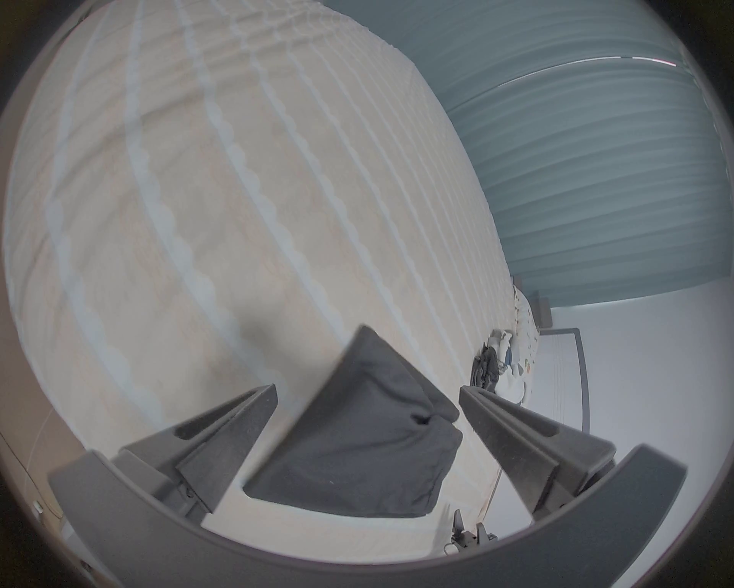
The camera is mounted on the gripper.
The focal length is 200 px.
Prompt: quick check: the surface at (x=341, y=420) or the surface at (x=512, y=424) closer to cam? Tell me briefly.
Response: The surface at (x=512, y=424) is nearer.

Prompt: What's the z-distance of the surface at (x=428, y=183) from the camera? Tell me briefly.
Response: Roughly 38.3cm.

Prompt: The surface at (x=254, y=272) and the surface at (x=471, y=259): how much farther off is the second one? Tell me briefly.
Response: My estimate is 37.3cm.

